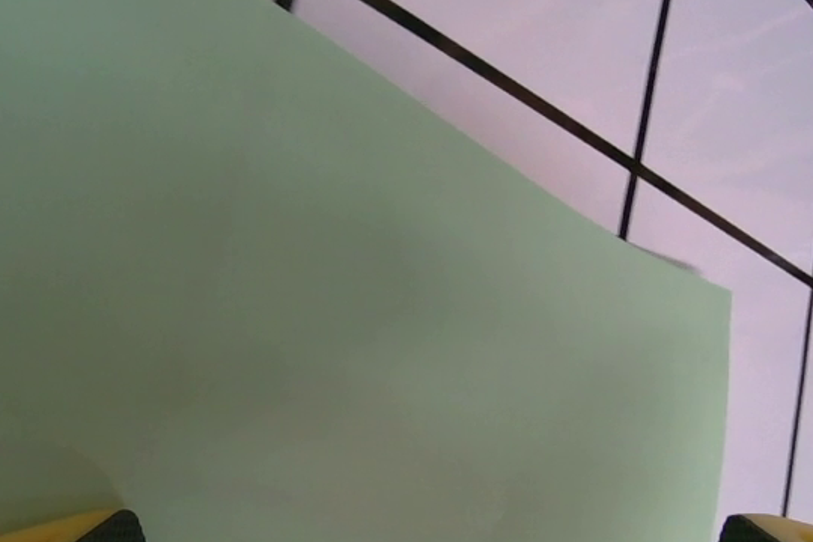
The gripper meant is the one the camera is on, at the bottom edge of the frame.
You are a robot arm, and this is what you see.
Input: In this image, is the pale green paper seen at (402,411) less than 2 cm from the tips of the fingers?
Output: No.
